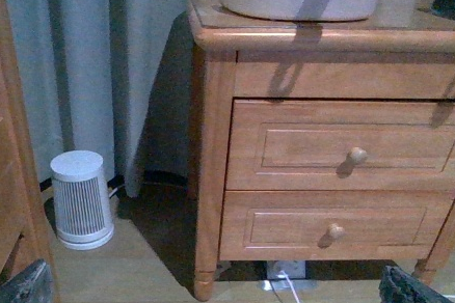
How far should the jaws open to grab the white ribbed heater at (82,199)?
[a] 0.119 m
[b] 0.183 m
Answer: [a]
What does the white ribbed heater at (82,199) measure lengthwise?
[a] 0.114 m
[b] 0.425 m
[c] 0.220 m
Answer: [c]
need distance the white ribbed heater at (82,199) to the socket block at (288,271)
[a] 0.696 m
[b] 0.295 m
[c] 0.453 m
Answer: [c]
